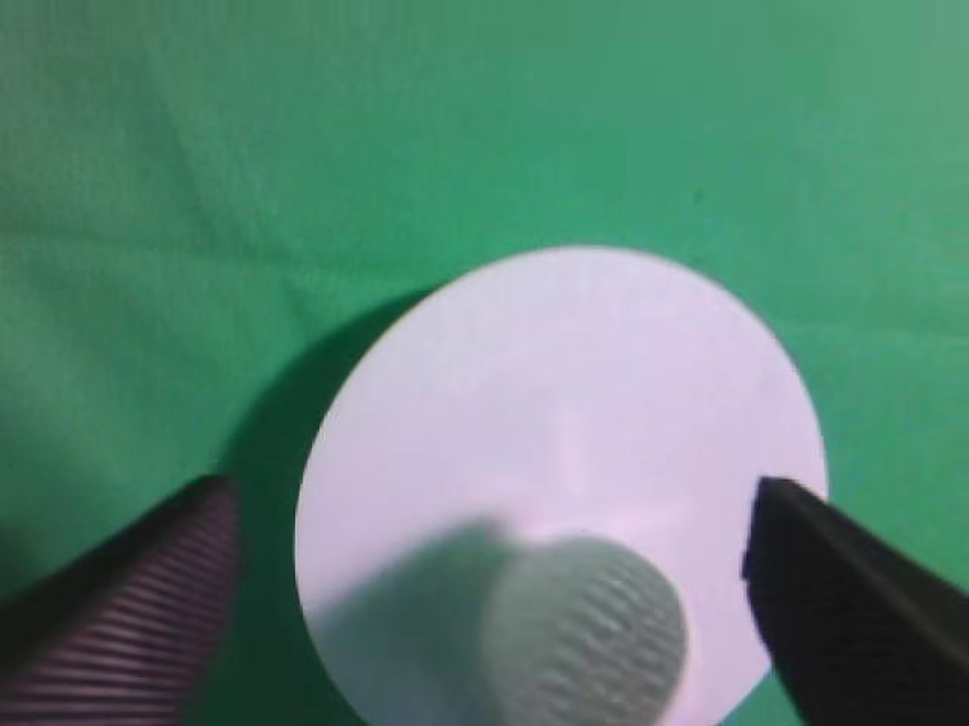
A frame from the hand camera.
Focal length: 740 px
### left/right distance from the fingertips to the round white plate at column 606, row 380
Give it in centimeters. Reply in plain English.
From here, 2.4cm right.

### What advance is still needed to bring the fingertips level with the round white plate at column 606, row 380? Give it in centimeters. Reply in plain English.
5.0cm along the approach axis.

